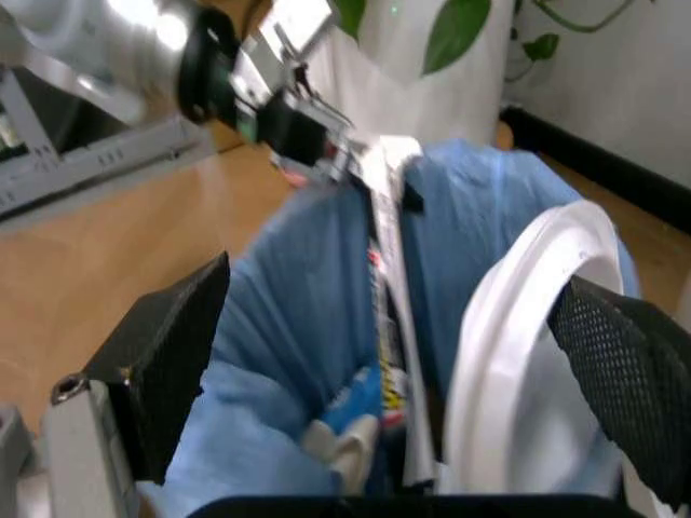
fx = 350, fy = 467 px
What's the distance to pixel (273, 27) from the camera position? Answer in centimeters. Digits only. 25.1
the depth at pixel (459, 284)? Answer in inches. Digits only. 10.6
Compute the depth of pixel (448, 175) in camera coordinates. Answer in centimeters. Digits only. 25.9
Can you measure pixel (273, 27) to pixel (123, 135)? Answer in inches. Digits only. 50.3
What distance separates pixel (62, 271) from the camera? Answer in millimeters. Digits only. 972
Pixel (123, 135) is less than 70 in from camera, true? yes
